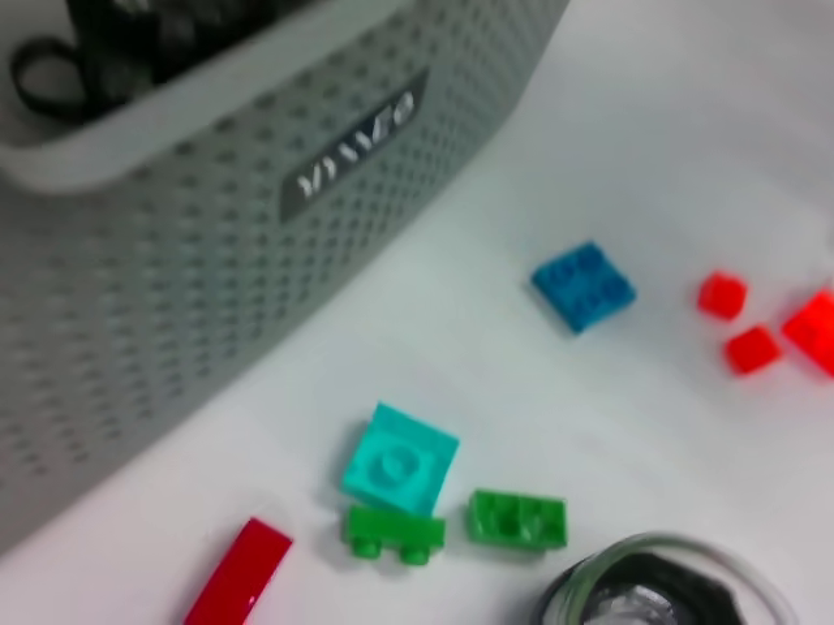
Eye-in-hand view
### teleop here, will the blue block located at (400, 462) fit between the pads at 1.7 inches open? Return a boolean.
True

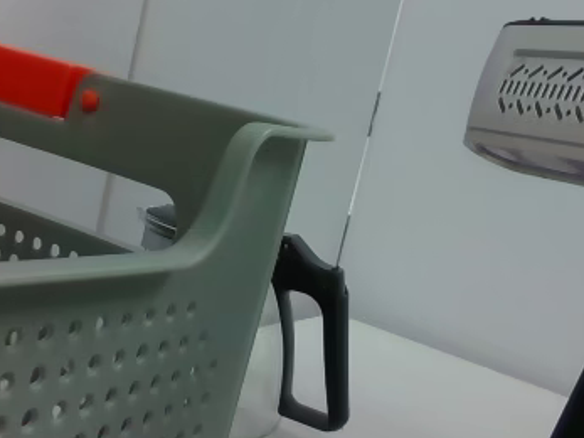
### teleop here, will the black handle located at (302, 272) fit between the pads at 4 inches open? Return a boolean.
True

